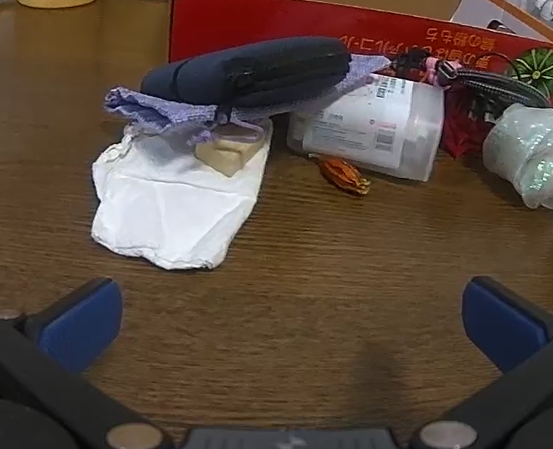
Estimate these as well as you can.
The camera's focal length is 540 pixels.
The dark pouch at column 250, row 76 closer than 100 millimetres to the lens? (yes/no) no
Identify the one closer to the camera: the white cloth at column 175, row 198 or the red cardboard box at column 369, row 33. the white cloth
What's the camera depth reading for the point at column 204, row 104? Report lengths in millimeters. 234 millimetres
